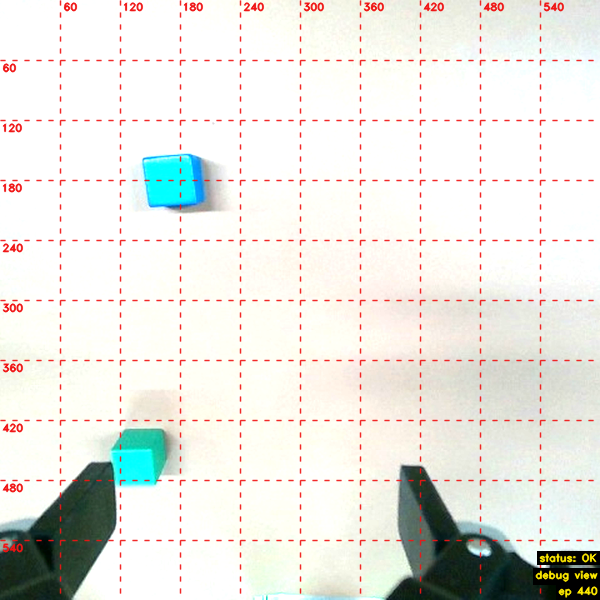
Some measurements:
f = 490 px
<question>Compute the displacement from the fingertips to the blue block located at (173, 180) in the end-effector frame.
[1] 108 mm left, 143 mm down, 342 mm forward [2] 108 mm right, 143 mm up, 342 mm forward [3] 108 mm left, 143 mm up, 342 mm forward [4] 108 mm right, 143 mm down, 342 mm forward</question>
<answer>3</answer>
